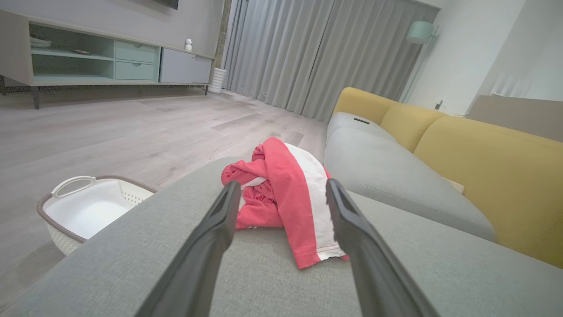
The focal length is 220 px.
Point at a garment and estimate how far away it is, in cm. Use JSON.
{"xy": [285, 193], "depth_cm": 29.6}
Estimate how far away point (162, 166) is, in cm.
108.3
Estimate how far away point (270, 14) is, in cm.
343.9
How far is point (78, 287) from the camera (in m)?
0.20
